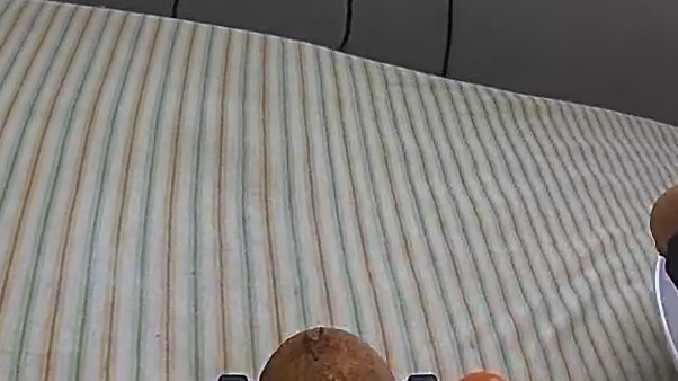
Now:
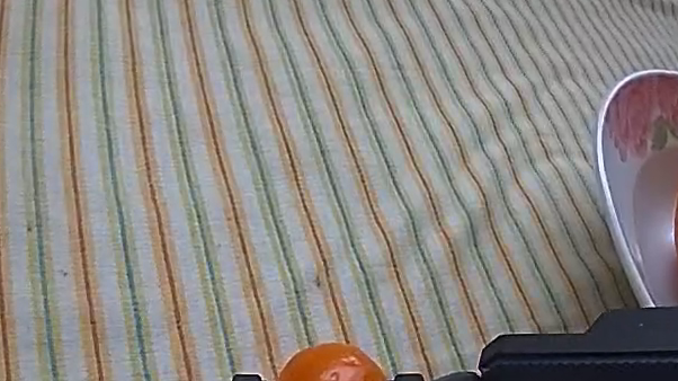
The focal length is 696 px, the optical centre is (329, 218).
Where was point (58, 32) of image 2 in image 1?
[304, 175]
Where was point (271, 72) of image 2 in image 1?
[444, 215]
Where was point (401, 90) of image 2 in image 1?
[529, 232]
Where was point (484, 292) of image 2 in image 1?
[578, 364]
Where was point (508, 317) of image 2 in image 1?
[592, 380]
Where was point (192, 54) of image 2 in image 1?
[392, 199]
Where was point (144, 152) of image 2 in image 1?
[365, 258]
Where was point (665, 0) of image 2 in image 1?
out of view
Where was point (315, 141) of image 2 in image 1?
[472, 262]
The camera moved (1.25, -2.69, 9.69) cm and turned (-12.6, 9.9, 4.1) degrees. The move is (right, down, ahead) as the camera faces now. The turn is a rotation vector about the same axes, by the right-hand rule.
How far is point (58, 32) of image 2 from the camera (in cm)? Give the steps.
In image 1: (304, 175)
Lens distortion: too large to triangulate
Estimated depth ≈ 17.9 cm
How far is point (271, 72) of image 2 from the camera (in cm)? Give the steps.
In image 1: (444, 215)
Lens distortion: small
With the camera's turn undone = (444, 215) rotated by (12.6, -9.9, -4.1) degrees = (318, 56)
Shift in x = 318 − 271 = 47 px
Pixels from centre = 318 − 329 = -11 px
Depth = (focal length × move right − pixels from centre × move ahead) / shift = (696 × 1.25 − (-11) × 9.69) / 47 = (870 − (-106.59)) / 47 = 976.59 / 47 = 20.8 cm
